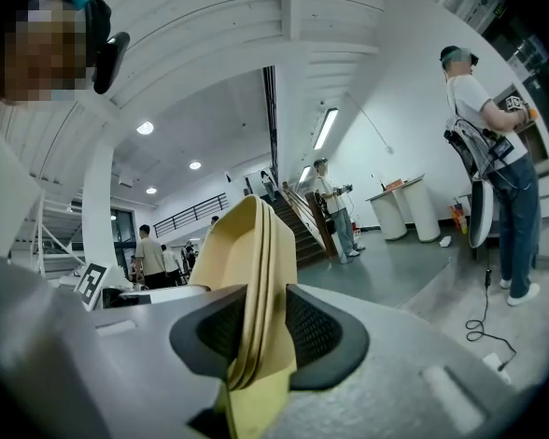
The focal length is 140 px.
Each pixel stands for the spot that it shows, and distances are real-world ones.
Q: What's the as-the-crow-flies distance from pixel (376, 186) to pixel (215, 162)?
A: around 7.08 m
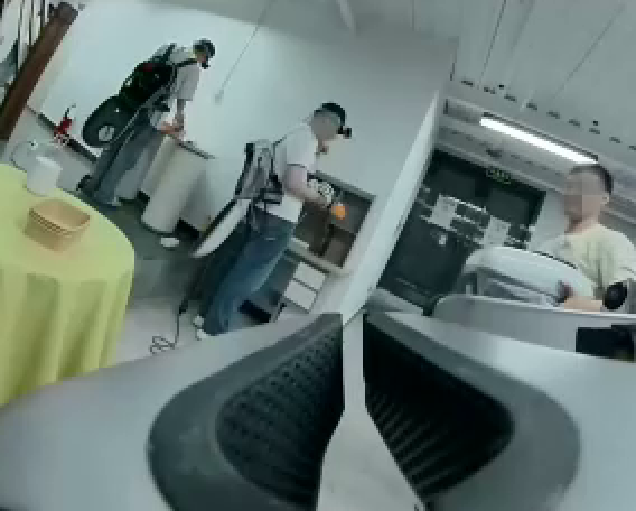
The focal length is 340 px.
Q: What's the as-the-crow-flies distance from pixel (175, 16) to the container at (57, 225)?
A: around 3.77 m
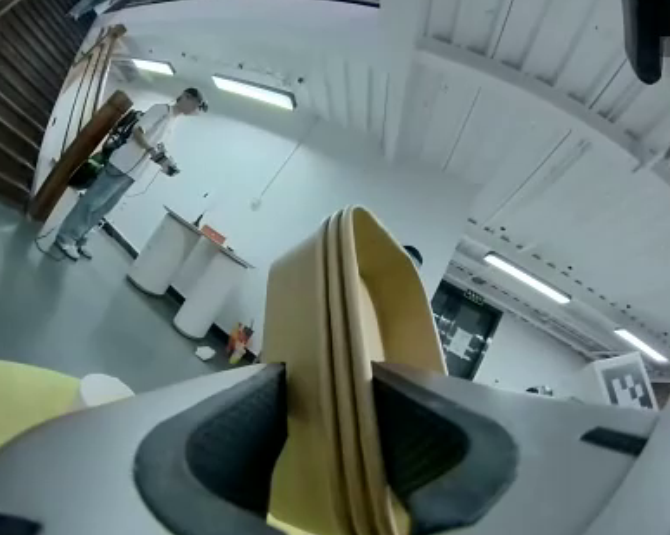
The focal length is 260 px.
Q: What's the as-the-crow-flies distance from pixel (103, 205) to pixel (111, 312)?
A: around 0.84 m
